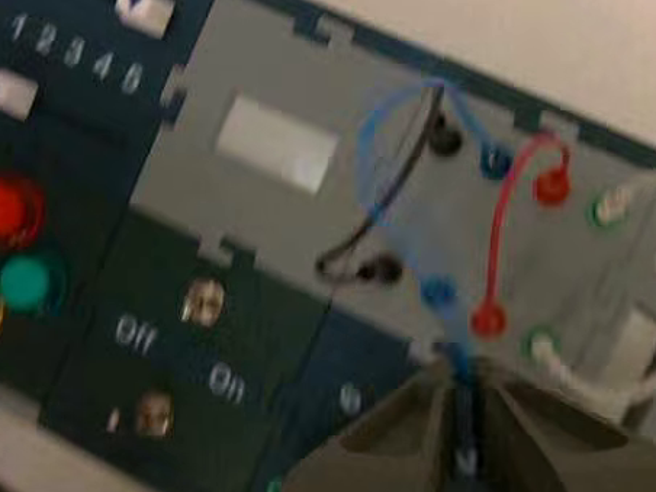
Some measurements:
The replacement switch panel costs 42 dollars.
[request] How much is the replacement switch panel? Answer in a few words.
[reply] 42 dollars
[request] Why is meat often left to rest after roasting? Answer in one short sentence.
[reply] Resting helps the meat keep its juices when it is cut.
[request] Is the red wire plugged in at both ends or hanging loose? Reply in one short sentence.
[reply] The red wire is plugged in at both ends.
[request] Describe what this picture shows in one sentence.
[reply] A slightly blurry close-up shows a gripper over a dark and grey panel with coloured wires, round buttons, metal switches and printed labels, resting on a pale surface.
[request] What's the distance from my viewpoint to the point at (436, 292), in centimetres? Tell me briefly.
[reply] The point at (436, 292) sits about 24.3 centimeters away.
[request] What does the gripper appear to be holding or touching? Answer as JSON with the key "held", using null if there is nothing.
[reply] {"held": "blue wire"}
